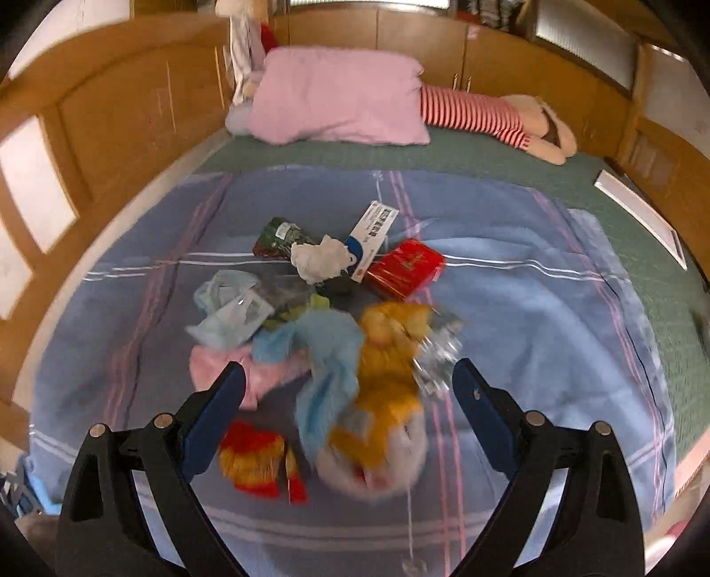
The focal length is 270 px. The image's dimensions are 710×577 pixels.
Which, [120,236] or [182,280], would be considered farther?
[120,236]

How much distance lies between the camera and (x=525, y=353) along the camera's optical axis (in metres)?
0.252

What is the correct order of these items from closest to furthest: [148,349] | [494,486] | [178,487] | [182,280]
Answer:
[178,487] → [494,486] → [148,349] → [182,280]

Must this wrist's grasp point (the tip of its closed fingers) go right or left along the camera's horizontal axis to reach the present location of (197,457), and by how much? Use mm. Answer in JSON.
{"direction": "left", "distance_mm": 48}

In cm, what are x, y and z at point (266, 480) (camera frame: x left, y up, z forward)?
(6.3, -14.1, 15.8)

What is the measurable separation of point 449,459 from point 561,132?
1.084 m

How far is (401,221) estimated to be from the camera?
38.9cm

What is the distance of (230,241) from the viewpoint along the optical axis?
1.197 ft

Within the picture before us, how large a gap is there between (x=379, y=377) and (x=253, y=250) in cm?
24.4

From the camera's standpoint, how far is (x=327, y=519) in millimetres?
158

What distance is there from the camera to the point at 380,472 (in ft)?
0.484

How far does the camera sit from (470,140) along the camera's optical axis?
0.700 m

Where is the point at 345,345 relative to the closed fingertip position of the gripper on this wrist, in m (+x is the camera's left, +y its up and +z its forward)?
(0.006, 0.002, 0.037)

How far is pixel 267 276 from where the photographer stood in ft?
1.058

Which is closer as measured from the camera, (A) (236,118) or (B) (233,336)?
(B) (233,336)

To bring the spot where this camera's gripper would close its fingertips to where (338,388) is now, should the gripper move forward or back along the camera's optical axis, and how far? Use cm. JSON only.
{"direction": "forward", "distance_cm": 2.6}

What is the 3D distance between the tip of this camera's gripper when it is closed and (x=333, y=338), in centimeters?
4.0

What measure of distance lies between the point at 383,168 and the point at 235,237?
0.327 meters

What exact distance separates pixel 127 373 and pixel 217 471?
6.35 inches

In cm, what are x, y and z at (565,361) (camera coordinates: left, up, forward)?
(-24.9, -8.5, 23.9)

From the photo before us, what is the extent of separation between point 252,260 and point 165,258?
15.5 centimetres

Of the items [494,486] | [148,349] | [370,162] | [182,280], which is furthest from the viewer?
[370,162]

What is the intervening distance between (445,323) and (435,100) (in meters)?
0.845

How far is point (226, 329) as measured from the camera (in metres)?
0.200

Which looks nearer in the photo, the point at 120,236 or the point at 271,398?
the point at 271,398

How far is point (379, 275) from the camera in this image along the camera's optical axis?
0.980 feet

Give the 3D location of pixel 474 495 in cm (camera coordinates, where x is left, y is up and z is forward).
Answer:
(-10.3, -17.5, 16.5)
